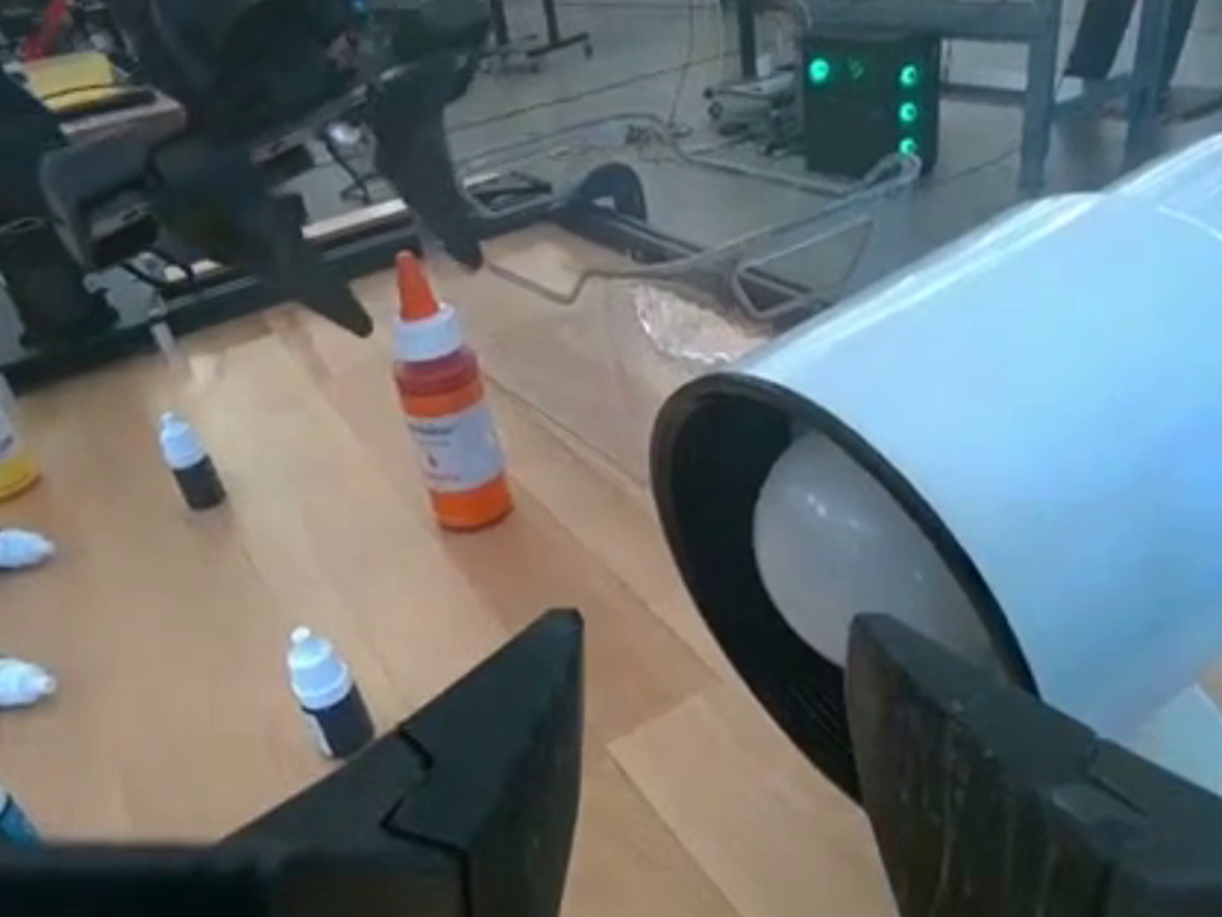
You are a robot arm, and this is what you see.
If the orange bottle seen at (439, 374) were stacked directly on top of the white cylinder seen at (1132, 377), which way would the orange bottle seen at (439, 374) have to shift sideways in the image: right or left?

Right.

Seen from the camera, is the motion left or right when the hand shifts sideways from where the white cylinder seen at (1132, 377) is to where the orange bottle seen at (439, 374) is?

Left.

